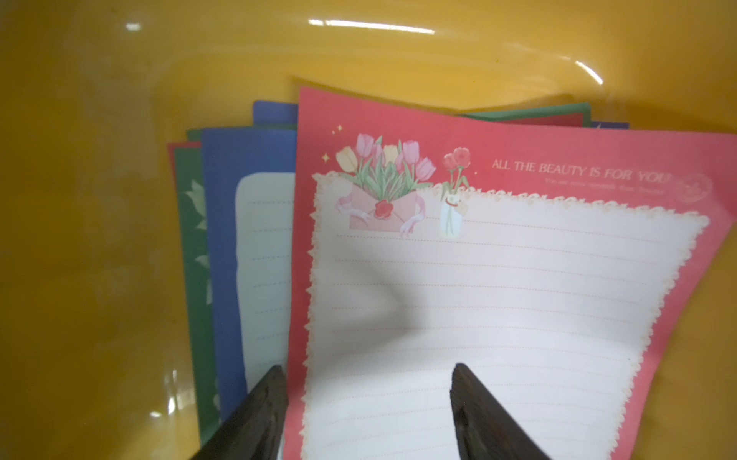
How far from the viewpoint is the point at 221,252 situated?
0.089 metres

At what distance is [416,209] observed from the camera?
100mm

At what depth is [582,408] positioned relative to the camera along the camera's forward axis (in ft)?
0.414

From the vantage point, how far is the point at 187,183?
0.085 metres

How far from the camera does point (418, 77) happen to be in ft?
0.331

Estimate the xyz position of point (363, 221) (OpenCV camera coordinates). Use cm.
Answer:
(-0.2, -0.2, 9.8)

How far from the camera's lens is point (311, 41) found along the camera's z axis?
91 mm

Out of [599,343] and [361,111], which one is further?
[599,343]

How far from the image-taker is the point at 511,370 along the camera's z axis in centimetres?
11.8

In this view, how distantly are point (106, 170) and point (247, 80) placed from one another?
5.0cm

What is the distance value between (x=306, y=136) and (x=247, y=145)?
0.020 metres

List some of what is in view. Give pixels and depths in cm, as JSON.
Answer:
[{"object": "red sheet", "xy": [498, 278], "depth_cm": 11.0}]

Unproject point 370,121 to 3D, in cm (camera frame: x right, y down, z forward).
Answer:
(0.1, -3.6, 9.3)

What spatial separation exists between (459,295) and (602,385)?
0.089 metres

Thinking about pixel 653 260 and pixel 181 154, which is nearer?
pixel 181 154

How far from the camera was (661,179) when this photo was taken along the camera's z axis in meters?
0.101
